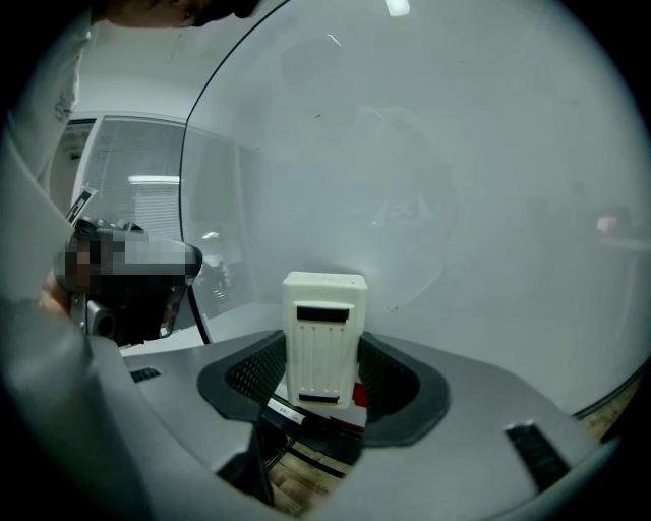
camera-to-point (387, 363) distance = 2.8 inches
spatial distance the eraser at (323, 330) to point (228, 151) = 10.9 inches
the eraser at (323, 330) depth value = 4.0 inches
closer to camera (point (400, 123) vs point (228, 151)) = point (400, 123)
